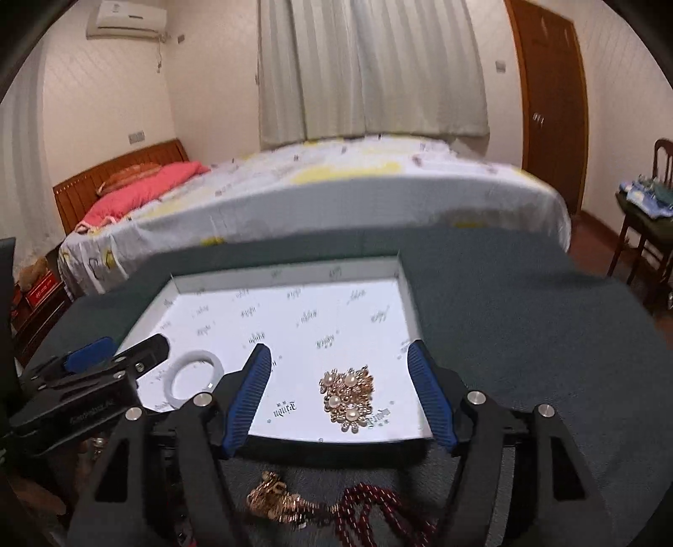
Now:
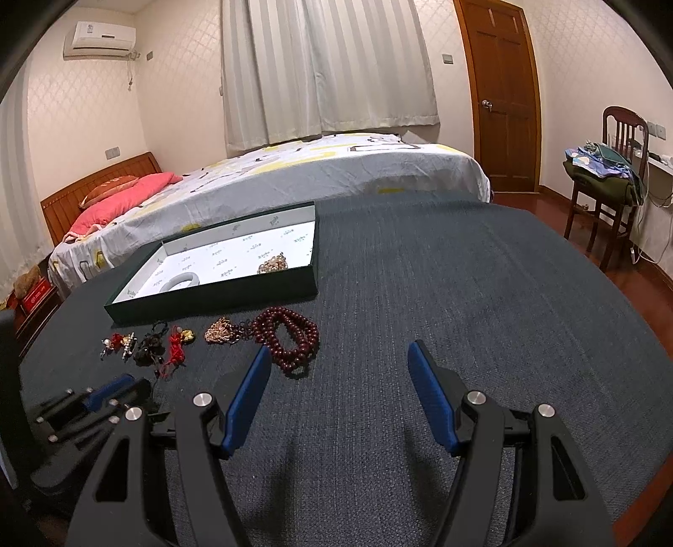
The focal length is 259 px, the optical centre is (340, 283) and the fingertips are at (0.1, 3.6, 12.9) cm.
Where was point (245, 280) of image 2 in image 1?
[314, 446]
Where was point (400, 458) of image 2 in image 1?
out of view
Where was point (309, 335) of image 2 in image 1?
[425, 536]
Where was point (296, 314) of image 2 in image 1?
[406, 506]
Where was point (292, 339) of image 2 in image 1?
[396, 536]
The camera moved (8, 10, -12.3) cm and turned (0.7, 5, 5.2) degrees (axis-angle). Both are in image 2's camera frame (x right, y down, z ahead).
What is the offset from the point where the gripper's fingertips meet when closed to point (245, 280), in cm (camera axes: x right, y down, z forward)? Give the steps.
Same point in image 1: (314, 446)
Lens distortion: too large to triangulate
Depth by eye ≈ 25.0 cm
Right of the camera ≈ -9.7 cm
Down from the camera ≈ -0.2 cm
From the fingertips = (right, down, depth) − fingertips = (-9.7, -0.2, 25.0) − (0.1, 3.6, 12.9) = (-9.8, -3.8, 12.1) cm
Would closing now pinch that exact spot? no
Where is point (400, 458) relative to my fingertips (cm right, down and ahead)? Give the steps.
Same point in image 1: out of view, so can't triangulate
Depth by eye ≈ 12.4 cm
Right of the camera ≈ 3.6 cm
Down from the camera ≈ 10.3 cm
From the fingertips = (right, down, depth) − fingertips = (3.6, 10.3, 12.4) − (0.1, 3.6, 12.9) = (3.5, 6.7, -0.5) cm
Would closing now pinch that exact spot? no
